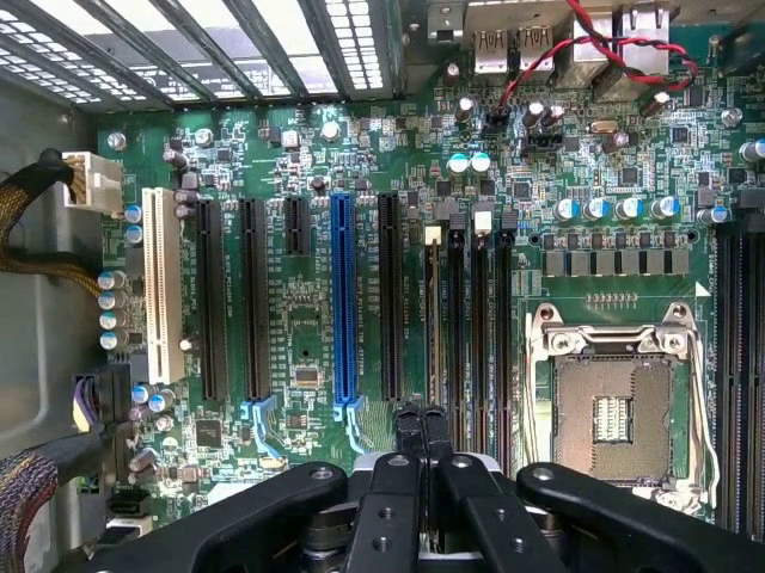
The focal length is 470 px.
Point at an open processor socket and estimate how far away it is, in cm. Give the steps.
Location: (610, 418)
Opposite edges: (525, 409), (706, 408)
Size in pixels = √((706 - 525)² + (409 - 408)²) = 181 px
Actual size ≈ 7.5 cm
Depth = focal length · actual size / size in pixels = 470 · 7.5 / 181 = 19.5 cm
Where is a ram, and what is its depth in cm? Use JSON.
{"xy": [433, 316], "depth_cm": 20.7}
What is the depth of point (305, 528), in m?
0.097
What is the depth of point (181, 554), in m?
0.074
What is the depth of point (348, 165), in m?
0.210
